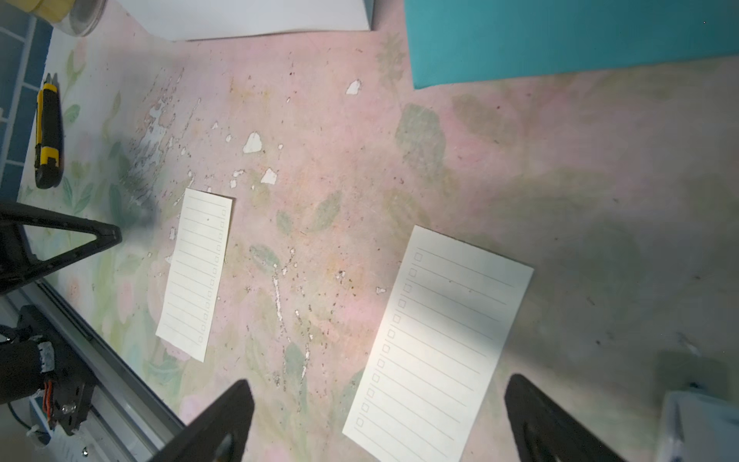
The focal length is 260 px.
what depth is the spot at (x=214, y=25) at around 0.221 m
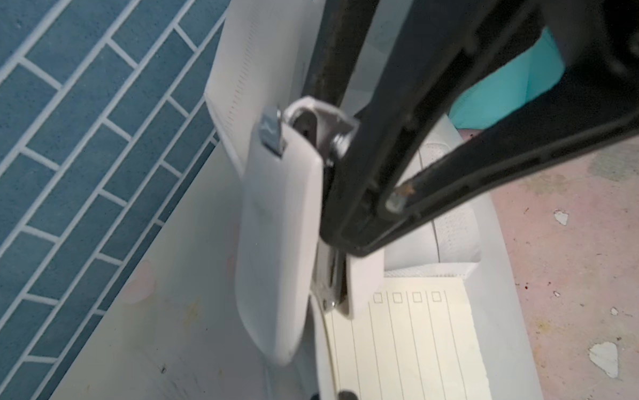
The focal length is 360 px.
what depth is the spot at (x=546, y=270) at around 0.280 m
